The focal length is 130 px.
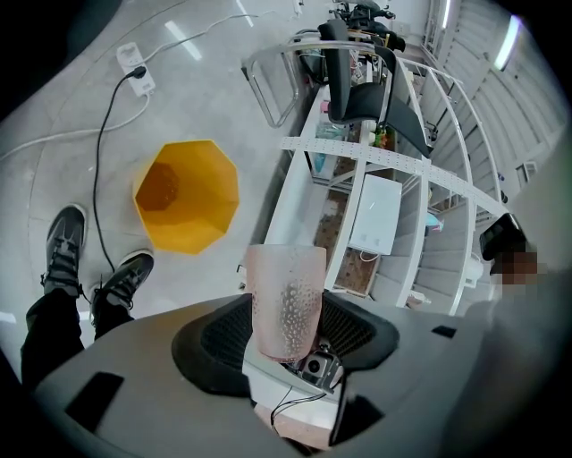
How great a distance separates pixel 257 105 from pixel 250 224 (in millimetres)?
726

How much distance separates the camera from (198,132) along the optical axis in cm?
39.5

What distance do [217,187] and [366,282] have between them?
1.498 meters

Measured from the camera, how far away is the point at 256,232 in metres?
0.932

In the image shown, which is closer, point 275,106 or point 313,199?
point 275,106

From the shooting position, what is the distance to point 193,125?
1.193 feet

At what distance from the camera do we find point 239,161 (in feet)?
2.108

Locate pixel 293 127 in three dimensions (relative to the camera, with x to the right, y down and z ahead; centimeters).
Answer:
(5.5, -88.5, 103.3)

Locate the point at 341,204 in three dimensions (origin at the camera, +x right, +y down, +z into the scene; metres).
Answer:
(0.615, -0.261, 1.453)

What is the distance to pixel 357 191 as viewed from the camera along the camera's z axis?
2.523 ft

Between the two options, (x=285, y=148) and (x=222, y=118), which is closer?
(x=222, y=118)

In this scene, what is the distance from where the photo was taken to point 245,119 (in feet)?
1.850

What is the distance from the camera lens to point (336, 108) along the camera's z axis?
22.88 inches

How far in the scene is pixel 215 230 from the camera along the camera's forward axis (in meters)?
0.311

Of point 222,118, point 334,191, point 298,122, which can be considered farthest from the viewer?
point 334,191

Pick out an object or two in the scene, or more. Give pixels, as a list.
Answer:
- translucent pink dimpled plastic cup (286, 300)

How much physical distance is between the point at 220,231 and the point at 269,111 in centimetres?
80.4

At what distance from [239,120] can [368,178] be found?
2.669 feet
